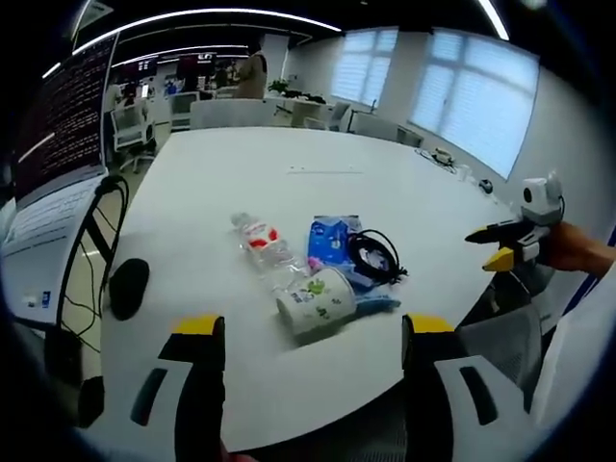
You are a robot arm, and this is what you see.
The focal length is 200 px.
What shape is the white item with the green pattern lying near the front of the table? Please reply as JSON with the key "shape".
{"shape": "cylinder"}
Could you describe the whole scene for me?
A large white table in an office holds a small pile of items, including a clear plastic bottle, a blue packet, a coiled black cable and a white patterned cylinder. Gripper fingers with yellow tips reach in from the bottom, and another gripper is held up on the right. Behind the table are office chairs, desks and windows with blinds.
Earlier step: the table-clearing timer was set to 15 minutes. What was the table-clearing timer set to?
15 minutes
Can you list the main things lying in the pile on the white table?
Clear plastic bottle, blue packet, black cable, white patterned cylinder
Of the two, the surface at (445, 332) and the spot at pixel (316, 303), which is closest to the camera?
the surface at (445, 332)
